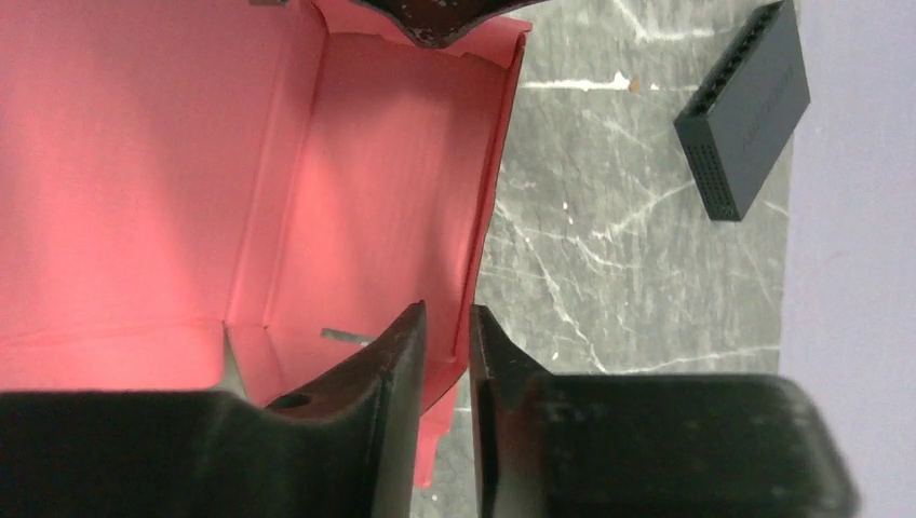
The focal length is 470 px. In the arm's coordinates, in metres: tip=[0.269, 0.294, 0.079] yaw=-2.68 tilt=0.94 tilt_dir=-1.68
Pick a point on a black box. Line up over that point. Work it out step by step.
Black box: pixel (736, 123)
Where the gripper would land: (387, 293)
Error right in the image ≈ 0.290 m
Error up in the image ≈ 0.093 m
Image right, in the arm's axes = (cos(yaw), sin(yaw)) = (cos(-2.68), sin(-2.68)) = (-0.895, -0.445)
Image up, in the arm's axes = (-sin(yaw), cos(yaw)) = (0.445, -0.895)
Move = error right * image right + error up * image up = 0.290 * (-0.895, -0.445) + 0.093 * (0.445, -0.895) = (-0.218, -0.212) m
New position = tip + move = (0.269, 0.294) + (-0.218, -0.212) = (0.051, 0.082) m
Length of the move = sqrt((-0.218)^2 + (-0.212)^2) = 0.304 m
Lined up before moving (within 0.02 m)? 0.304 >= 0.02, so no
